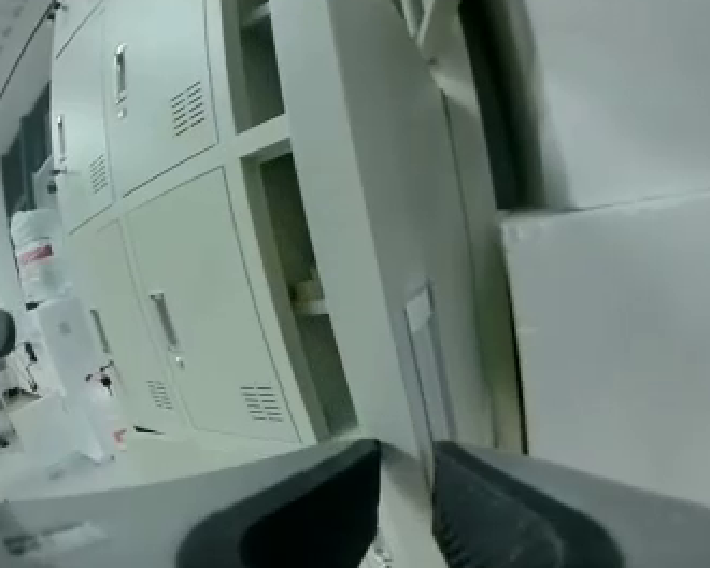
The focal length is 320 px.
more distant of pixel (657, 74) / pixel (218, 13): pixel (218, 13)
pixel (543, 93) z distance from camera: 225 millimeters
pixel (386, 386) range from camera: 104 millimeters
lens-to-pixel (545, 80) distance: 215 millimeters
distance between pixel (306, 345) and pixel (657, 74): 509 millimeters
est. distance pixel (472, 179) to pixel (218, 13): 421 millimeters
